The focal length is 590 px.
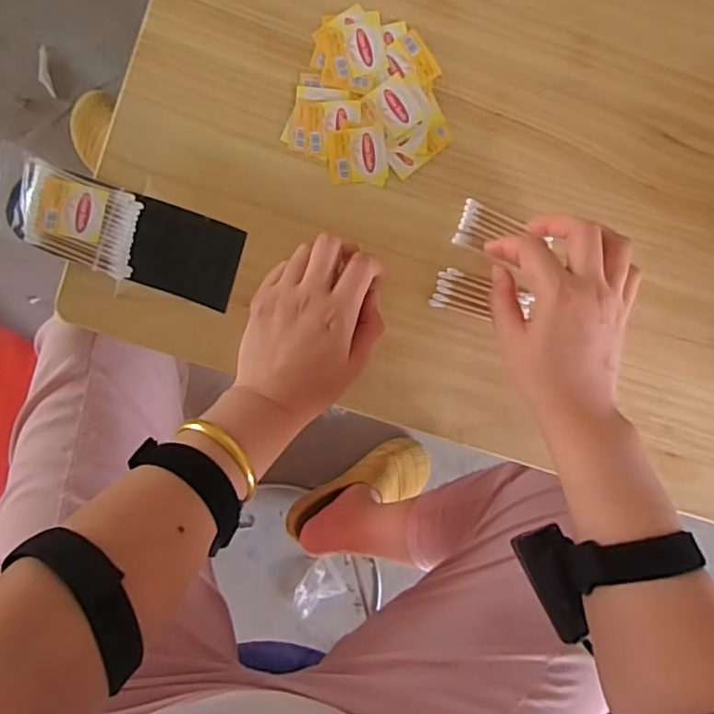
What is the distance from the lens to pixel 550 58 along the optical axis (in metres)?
0.443

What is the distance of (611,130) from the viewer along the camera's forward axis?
45.7 centimetres

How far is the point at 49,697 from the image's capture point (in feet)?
0.806

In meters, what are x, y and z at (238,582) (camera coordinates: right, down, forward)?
(-0.190, 0.354, 0.937)

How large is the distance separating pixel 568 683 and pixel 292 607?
577mm

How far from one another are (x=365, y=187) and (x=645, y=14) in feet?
0.805

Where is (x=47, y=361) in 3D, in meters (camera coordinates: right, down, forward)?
(-0.260, 0.003, 0.475)

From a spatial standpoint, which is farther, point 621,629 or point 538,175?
point 538,175

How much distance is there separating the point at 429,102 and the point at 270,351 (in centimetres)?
22.0

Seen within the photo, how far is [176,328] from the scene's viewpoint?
0.430 m

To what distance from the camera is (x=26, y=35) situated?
827 millimetres

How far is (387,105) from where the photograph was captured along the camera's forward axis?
0.430 meters

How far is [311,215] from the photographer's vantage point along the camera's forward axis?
43.5 cm

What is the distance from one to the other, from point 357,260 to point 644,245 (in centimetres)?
22.8

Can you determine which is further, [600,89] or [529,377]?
[600,89]

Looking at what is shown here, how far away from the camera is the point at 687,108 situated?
456 mm

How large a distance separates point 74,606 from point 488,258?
0.344 m

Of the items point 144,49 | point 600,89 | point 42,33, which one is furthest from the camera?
point 42,33

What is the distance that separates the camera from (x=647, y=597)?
350mm

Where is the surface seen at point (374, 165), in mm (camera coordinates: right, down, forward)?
(12, -144, 435)

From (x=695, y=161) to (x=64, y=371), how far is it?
1.708ft

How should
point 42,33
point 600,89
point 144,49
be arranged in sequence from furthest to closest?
1. point 42,33
2. point 600,89
3. point 144,49
